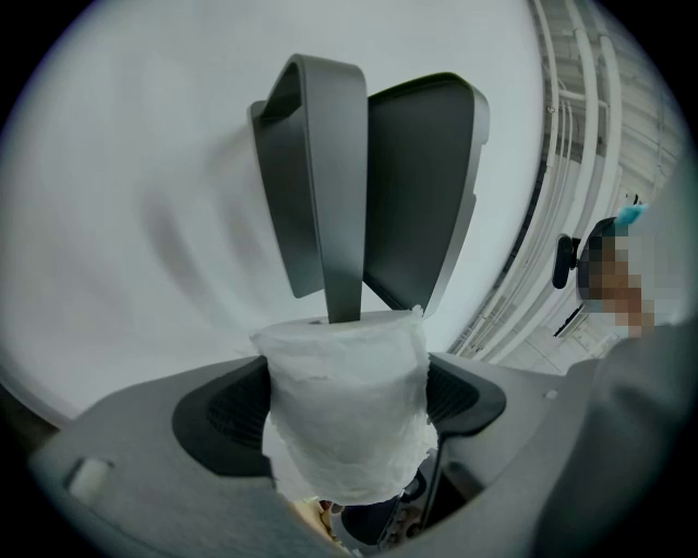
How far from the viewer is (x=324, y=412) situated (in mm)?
71

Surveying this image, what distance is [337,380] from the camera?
75 mm

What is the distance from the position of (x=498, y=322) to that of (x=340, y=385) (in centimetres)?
203.9

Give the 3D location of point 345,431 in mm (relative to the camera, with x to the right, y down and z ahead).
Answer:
(-2, 81, 69)

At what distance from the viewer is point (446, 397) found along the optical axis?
0.07m

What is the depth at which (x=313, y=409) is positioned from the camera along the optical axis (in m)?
0.07

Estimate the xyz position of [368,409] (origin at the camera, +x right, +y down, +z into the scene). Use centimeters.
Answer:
(1.0, 6.8, 7.2)

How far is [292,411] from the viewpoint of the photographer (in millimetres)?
75

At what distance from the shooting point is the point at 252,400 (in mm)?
70

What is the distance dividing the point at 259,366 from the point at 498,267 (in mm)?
1448

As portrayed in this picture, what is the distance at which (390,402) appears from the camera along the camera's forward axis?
76 millimetres

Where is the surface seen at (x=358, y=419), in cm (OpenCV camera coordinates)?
(0.5, 7.4, 7.0)

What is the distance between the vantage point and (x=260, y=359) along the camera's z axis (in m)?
0.09

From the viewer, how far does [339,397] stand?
0.07 meters
